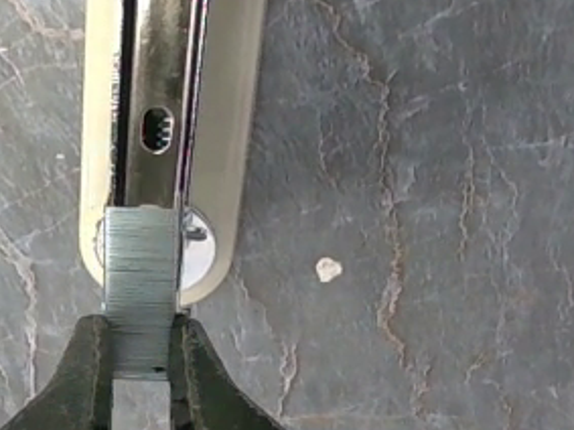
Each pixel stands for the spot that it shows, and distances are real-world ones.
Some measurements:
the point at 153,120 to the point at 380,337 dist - 10 cm
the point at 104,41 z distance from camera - 16 cm
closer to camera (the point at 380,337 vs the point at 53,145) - The point at 53,145
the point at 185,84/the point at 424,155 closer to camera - The point at 185,84
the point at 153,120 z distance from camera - 13 cm
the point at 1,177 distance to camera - 18 cm
